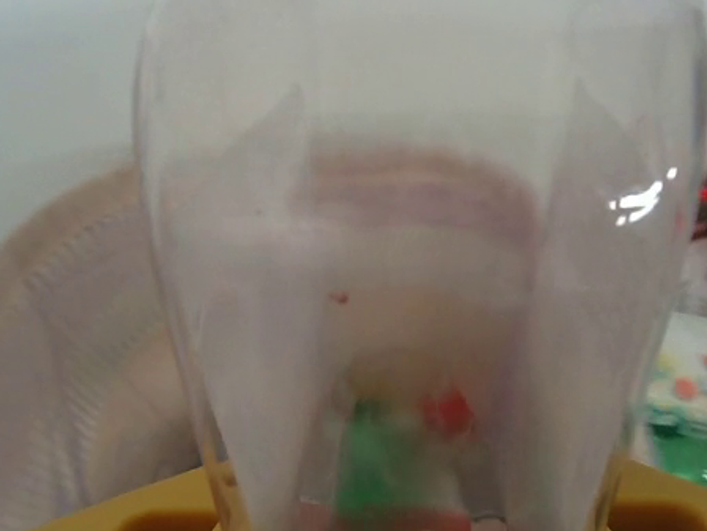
Looking through the camera, point (114,423) is about 34.7 cm away.
Looking through the camera, point (65,506) is about 30.8 cm away.
Looking through the camera, point (66,227) is about 29.6 cm away.
